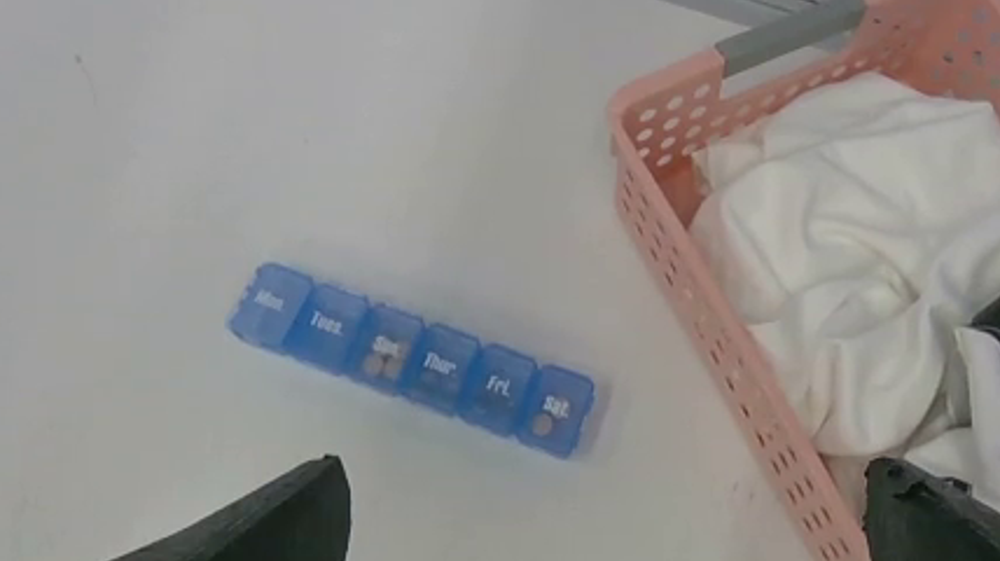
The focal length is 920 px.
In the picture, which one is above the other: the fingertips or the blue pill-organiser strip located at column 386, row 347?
The blue pill-organiser strip located at column 386, row 347
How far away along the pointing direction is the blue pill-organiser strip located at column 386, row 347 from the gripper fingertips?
About 19.5cm
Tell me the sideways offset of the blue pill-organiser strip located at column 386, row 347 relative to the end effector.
10.4cm to the left
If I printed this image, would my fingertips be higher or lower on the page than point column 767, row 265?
Lower
